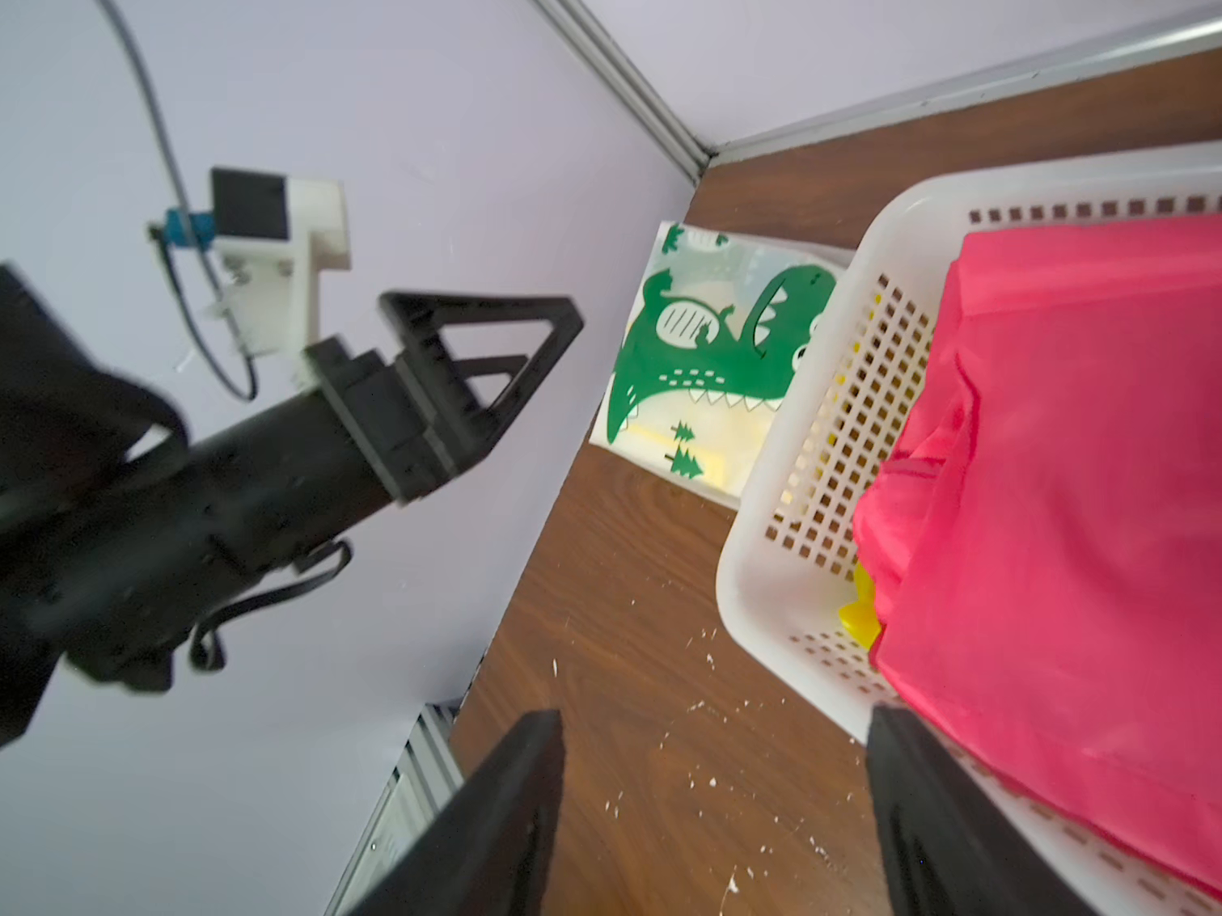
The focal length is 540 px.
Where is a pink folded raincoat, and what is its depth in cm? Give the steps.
Position in the image: (1192, 450)
Edges: (1148, 220), (1148, 857)
Span in the image = 857 − 220 = 637 px
Physical span ≈ 21.8 cm
Depth = focal length × physical span / span in the image = 540 × 21.8 / 637 = 18.5 cm
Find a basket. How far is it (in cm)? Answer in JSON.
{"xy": [756, 592], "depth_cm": 30.3}
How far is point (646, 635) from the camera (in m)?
0.464
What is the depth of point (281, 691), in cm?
55.9
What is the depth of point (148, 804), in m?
0.512
